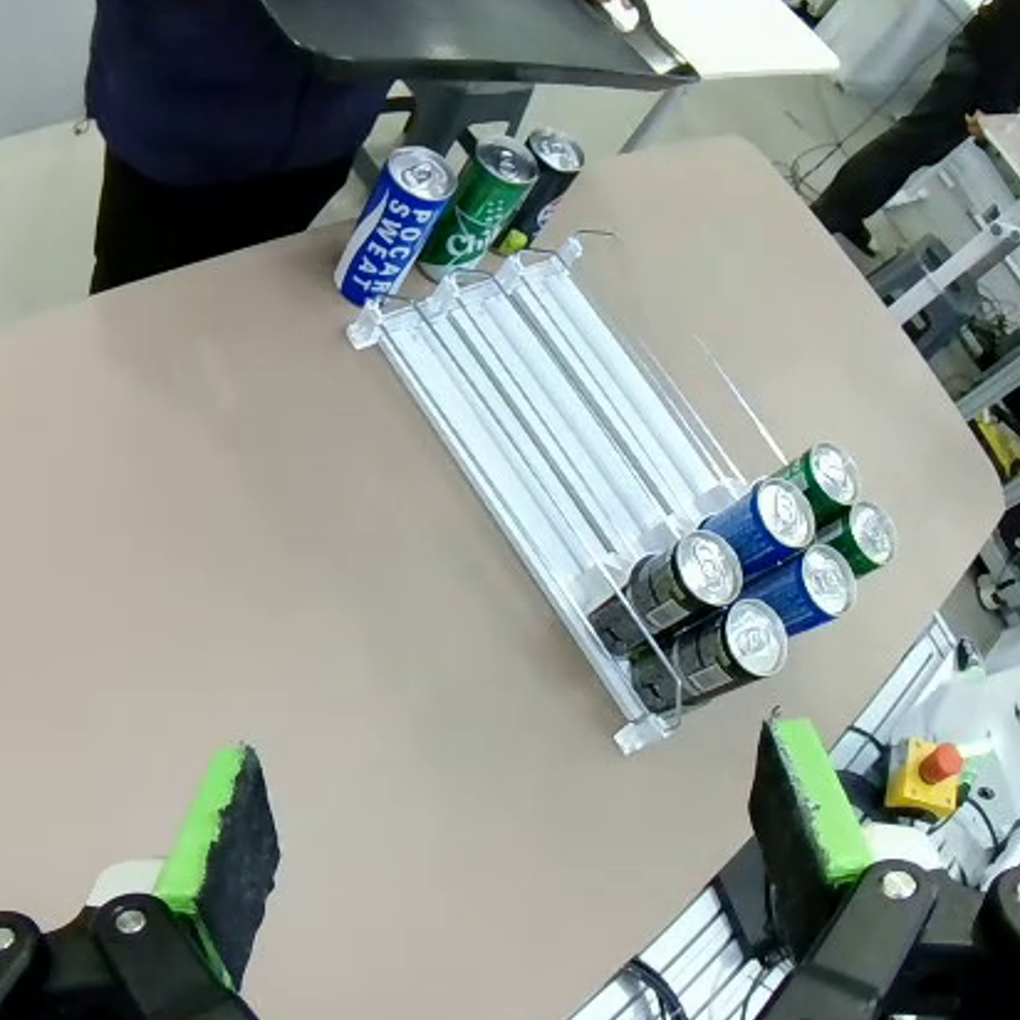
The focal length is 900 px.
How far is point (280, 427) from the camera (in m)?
0.620
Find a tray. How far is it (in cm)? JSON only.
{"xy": [498, 23], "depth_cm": 62.9}
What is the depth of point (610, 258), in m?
0.838
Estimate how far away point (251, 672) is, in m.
0.542
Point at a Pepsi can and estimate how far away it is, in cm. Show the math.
Position in the image: (768, 528)
Endpoints: (742, 498), (788, 557)
Size in the image = sqrt((788 - 742)^2 + (557 - 498)^2) = 75 px
Real size: about 5.0 cm
Depth = focal length * real size / size in the image = 900 * 5.0 / 75 = 60.0 cm
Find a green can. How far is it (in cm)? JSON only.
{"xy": [828, 474], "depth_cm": 61.6}
